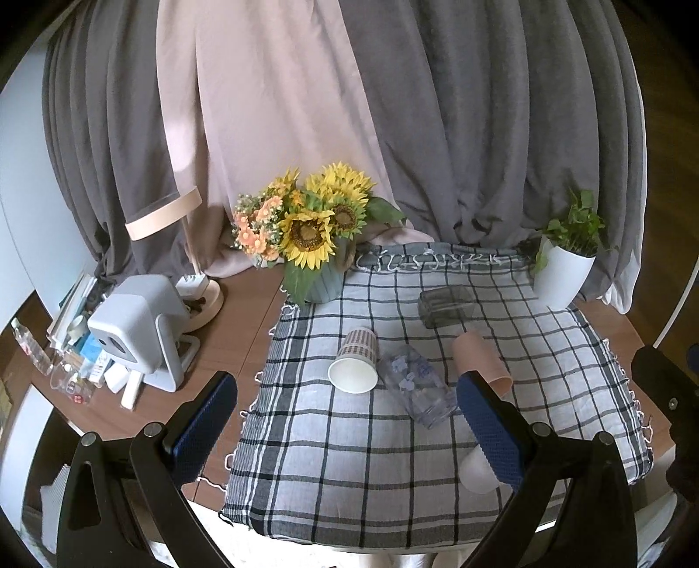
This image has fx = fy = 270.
What is the length of the white paper cup near (353,373) at its widest or tallest, whichever is longer, in cm? No need to be exact. Return JSON.
=> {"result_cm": 10}
Along the viewing direction, how far away is the white potted plant near (571,241), in cm? No need to be exact. Return JSON.
=> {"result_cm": 40}
Tell me the distance between the camera and the white paper cup near (353,373). (Unit: cm) No need to be exact. Return JSON.
=> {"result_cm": 38}
